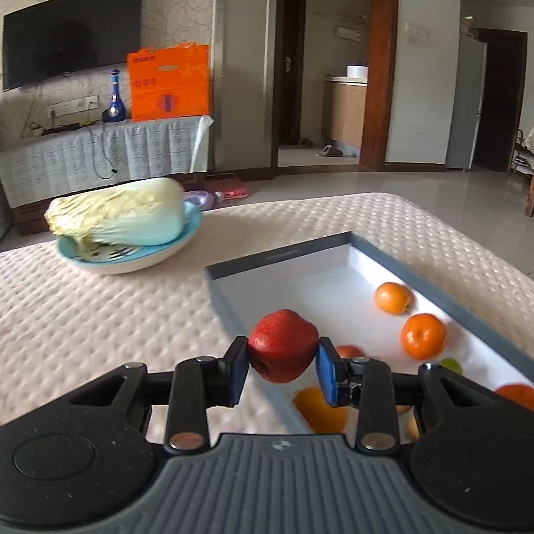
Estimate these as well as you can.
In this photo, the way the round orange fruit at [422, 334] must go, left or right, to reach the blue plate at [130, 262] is left.
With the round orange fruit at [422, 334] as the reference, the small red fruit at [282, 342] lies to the left in the picture.
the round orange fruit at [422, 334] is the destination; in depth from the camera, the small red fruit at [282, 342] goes farther
